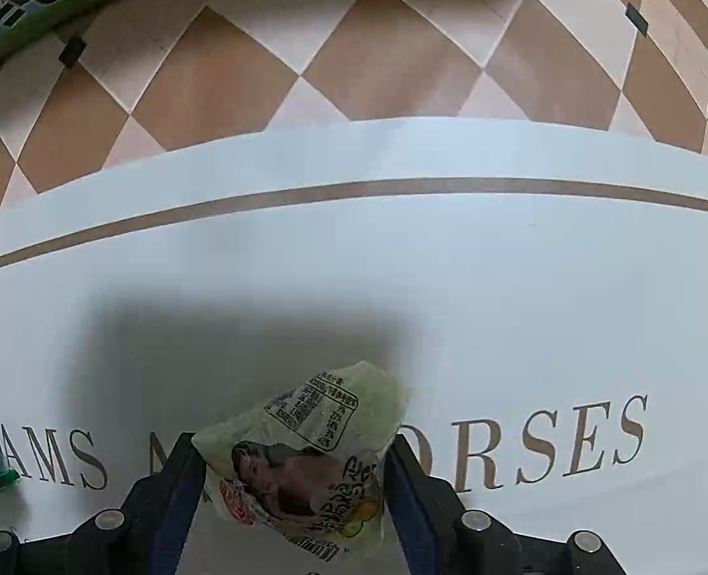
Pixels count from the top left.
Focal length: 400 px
Query: Find the distance between point (x=248, y=224) and point (x=356, y=317). [centimetres]
Result: about 4.3 centimetres
Query: Taking depth into account, what's the distance between point (x=58, y=160) and point (x=363, y=488) (centimetres)?
Result: about 16.2 centimetres
Query: How far away from the viewer does point (x=242, y=219) sit (centimetres)?
Result: about 11.8 centimetres
Query: What is the true 3D distance from point (x=492, y=428) to point (x=44, y=491) (centimetres)?
Result: about 19.7 centimetres
Query: the depth at point (x=363, y=488) (centimetres)?
Result: about 9.5 centimetres
